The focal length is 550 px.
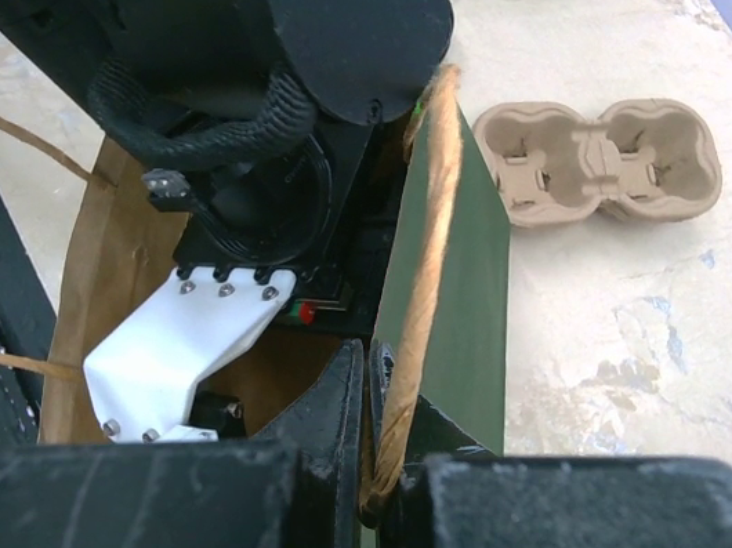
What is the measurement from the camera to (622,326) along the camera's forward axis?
18.53 inches

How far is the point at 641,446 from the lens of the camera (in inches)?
17.59

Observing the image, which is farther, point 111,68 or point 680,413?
point 680,413

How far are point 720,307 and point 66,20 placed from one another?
540mm

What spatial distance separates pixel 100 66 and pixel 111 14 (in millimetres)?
28

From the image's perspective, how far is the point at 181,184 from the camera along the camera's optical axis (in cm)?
16.9

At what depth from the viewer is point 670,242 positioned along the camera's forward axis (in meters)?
0.50

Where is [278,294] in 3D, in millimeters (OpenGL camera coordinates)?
(-30, -7, -189)

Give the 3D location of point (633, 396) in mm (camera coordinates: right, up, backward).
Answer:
(228, -105, -457)

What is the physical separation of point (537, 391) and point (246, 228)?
0.33 m

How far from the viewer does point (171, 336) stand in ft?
0.61

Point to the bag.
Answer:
(452, 293)

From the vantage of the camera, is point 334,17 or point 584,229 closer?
point 334,17

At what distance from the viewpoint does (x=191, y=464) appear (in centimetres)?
3.3

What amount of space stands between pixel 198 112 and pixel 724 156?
56.1 cm

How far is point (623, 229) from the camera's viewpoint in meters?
0.49

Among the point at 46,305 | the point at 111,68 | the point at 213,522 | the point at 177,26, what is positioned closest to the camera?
the point at 213,522

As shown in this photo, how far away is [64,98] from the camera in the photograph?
1.486ft
